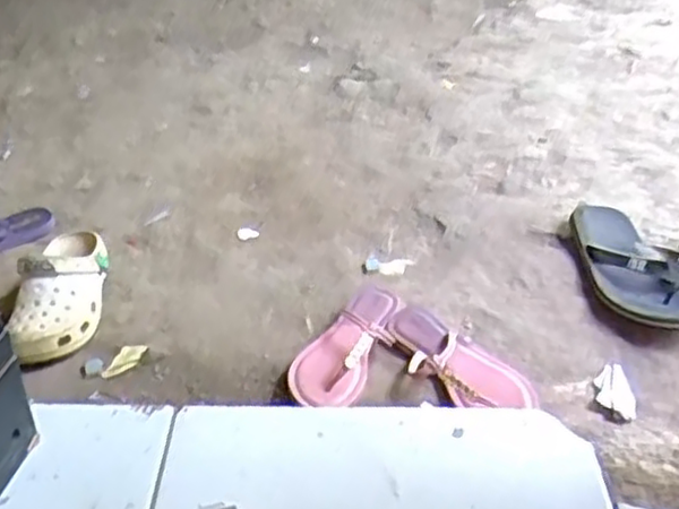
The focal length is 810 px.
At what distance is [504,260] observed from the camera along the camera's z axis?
110.8 cm

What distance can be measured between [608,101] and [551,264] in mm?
542

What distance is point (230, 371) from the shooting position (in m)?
0.965

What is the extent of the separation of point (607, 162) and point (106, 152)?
0.870 meters

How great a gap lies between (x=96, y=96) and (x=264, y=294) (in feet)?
2.701

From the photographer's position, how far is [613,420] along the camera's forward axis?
898mm

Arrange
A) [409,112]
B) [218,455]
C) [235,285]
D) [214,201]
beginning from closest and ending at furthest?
[218,455]
[235,285]
[214,201]
[409,112]

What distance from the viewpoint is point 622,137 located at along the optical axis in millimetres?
1399

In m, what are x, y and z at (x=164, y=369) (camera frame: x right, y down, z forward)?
(-0.211, 0.139, 0.974)

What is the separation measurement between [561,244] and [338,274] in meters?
0.313

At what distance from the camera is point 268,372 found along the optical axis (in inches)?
38.01

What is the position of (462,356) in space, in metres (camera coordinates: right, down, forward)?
(0.141, 0.118, 0.937)

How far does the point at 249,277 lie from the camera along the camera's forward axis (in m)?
1.142

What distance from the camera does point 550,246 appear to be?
113.4 cm

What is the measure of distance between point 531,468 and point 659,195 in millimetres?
635

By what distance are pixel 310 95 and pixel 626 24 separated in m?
0.792

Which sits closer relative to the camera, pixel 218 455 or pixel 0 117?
pixel 218 455

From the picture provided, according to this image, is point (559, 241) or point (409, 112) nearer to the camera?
point (559, 241)

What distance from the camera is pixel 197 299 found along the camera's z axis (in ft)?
3.593

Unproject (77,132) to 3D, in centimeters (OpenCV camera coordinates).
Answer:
(-51.2, -23.8, 157.4)

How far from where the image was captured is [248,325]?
3.441 ft

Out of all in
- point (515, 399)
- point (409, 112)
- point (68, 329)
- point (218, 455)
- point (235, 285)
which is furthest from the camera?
point (409, 112)

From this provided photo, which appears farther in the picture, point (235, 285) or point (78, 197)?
point (78, 197)
